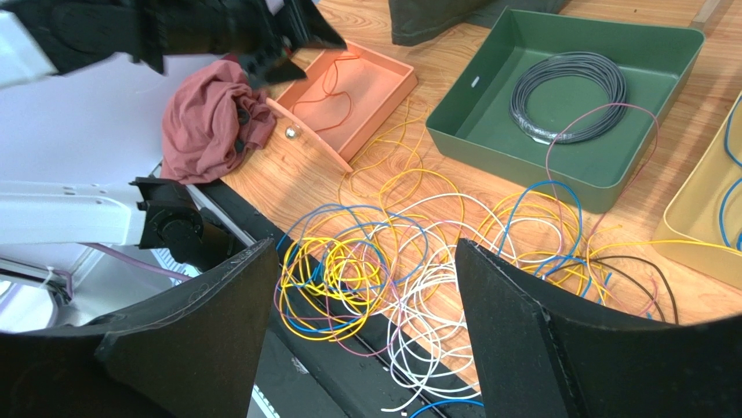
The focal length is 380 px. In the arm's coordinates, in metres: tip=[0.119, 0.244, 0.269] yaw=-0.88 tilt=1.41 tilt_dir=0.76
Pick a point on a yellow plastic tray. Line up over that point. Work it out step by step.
Yellow plastic tray: at (688, 224)
Where the gripper would land: (478, 347)
Offset right in the image ≈ 0.197 m
Offset up in the image ≈ 0.089 m
Image right, in the arm's axes = (cos(yaw), sin(yaw)) = (cos(-0.88), sin(-0.88)) = (0.637, -0.771)
Image up, in the arm's axes = (-sin(yaw), cos(yaw)) = (0.771, 0.637)
Move = offset right · image right + offset up · image up = 0.197 · (0.637, -0.771) + 0.089 · (0.771, 0.637) = (0.194, -0.095) m
Target = tip + move = (0.119, 0.244) + (0.194, -0.095) = (0.313, 0.149) m
Distance to move = √(0.194² + (-0.095)²) = 0.216 m
Lined up before the move (within 0.02 m)? 0.216 ≥ 0.02, so no
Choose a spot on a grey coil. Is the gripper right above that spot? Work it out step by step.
Grey coil: at (588, 65)
Where the gripper would land: (478, 347)
Offset right in the image ≈ 0.171 m
Offset up in the image ≈ 0.290 m
Image right, in the arm's axes = (cos(yaw), sin(yaw)) = (cos(-0.88), sin(-0.88)) = (0.637, -0.771)
Image up, in the arm's axes = (-sin(yaw), cos(yaw)) = (0.771, 0.637)
Move = offset right · image right + offset up · image up = 0.171 · (0.637, -0.771) + 0.290 · (0.771, 0.637) = (0.333, 0.053) m
Target = tip + move = (0.119, 0.244) + (0.333, 0.053) = (0.452, 0.297) m
Distance to move = √(0.333² + 0.053²) = 0.337 m
Lined up (within 0.02 m)? 0.337 ≥ 0.02, so no
